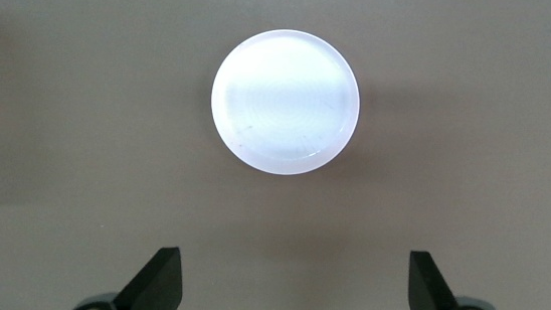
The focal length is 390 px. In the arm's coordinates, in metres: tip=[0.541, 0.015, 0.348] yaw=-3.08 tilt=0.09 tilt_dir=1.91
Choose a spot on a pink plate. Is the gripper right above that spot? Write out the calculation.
Pink plate: pixel (286, 102)
Spot straight below the gripper: (306, 109)
Gap right in the picture ≈ -0.026 m
Gap up in the picture ≈ 0.010 m
Picture right, in the arm's axes = (cos(yaw), sin(yaw)) = (cos(-3.08), sin(-3.08)) = (-0.998, -0.062)
Picture up, in the arm's axes = (-sin(yaw), cos(yaw)) = (0.062, -0.998)
Move = gap right · picture right + gap up · picture up = -0.026 · (-0.998, -0.062) + 0.010 · (0.062, -0.998) = (0.027, -0.008) m
Target = tip + move = (0.541, 0.015) + (0.027, -0.008) = (0.568, 0.007) m
Distance to move = √(0.027² + (-0.008)²) = 0.028 m
Lined up (within 0.02 m)? 0.028 ≥ 0.02, so no
